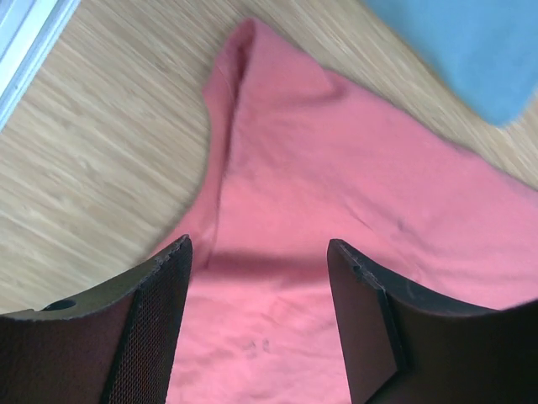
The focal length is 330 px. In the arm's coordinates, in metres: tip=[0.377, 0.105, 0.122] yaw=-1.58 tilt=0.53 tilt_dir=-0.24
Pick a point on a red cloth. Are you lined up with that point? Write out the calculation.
Red cloth: pixel (316, 162)
Going straight down, the gripper lands at: (244, 175)
Error right in the picture ≈ 0.056 m
Error up in the picture ≈ 0.009 m
Picture right, in the arm's axes = (cos(yaw), sin(yaw)) = (cos(-1.58), sin(-1.58)) = (-0.009, -1.000)
Picture up, in the arm's axes = (-sin(yaw), cos(yaw)) = (1.000, -0.009)
Move = error right × picture right + error up × picture up = 0.056 × (-0.009, -1.000) + 0.009 × (1.000, -0.009) = (0.008, -0.056) m
Target = tip + move = (0.377, 0.105) + (0.008, -0.056) = (0.385, 0.049) m
Length of the move = √(0.008² + (-0.056)²) = 0.057 m
Lined up (within 0.02 m)? 0.057 ≥ 0.02, so no
